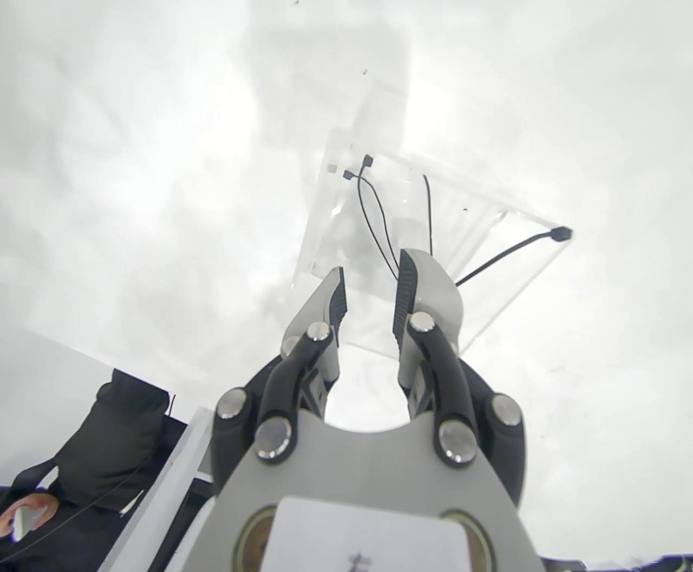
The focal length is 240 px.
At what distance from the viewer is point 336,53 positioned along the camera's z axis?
101 mm

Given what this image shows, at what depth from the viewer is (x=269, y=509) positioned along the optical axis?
4.7cm

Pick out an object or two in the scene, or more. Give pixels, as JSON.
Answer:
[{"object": "clear shallow tray", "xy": [504, 282]}]

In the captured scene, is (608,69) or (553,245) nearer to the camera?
(608,69)

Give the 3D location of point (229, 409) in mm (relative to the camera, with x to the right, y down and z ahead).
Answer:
(-39, 40, 68)

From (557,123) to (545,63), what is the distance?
0.024 m

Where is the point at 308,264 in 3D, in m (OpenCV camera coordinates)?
(-0.038, -0.002, 0.156)

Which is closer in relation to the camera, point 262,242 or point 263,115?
point 263,115

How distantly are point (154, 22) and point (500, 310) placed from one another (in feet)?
0.754

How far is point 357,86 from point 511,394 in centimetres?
24.6

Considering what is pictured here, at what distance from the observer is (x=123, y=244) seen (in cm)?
15.8

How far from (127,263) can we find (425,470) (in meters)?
0.216

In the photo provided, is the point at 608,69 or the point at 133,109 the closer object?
the point at 608,69

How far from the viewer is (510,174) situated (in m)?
0.118

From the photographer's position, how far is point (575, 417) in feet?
0.691

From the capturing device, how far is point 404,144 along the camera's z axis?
11.6 centimetres

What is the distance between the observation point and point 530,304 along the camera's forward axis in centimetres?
15.6

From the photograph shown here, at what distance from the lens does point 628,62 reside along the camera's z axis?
9.4cm
